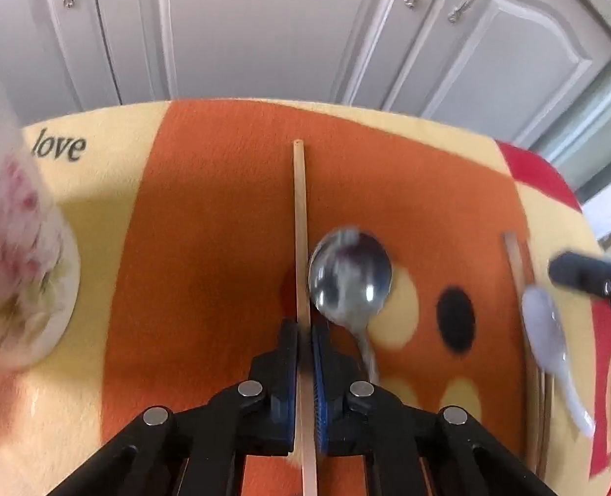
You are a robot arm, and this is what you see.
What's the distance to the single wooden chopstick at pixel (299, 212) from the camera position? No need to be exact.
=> about 14 cm
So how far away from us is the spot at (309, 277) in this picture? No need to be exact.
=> about 13 cm
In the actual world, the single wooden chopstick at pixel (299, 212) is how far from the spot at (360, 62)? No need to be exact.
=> about 37 cm
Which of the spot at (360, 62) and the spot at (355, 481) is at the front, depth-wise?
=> the spot at (355, 481)
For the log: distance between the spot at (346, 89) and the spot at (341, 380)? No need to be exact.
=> about 47 cm
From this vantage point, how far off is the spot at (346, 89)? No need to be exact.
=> about 44 cm
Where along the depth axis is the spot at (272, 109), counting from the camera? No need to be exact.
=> about 18 cm
